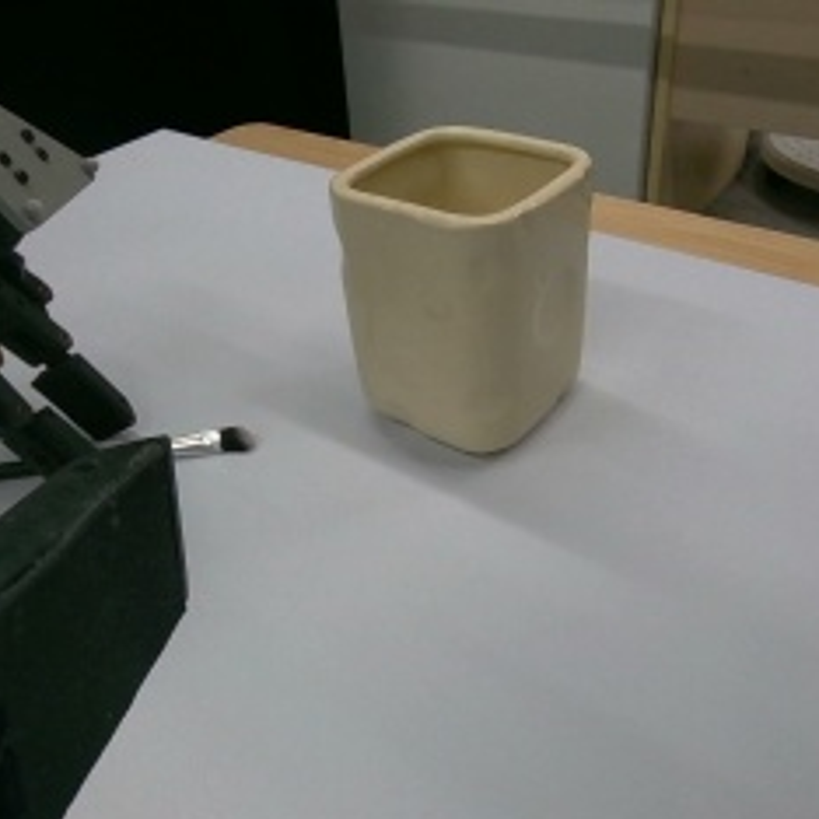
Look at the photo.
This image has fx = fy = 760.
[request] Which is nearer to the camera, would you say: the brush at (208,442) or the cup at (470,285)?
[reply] the cup
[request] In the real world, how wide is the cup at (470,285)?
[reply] 0.096 m
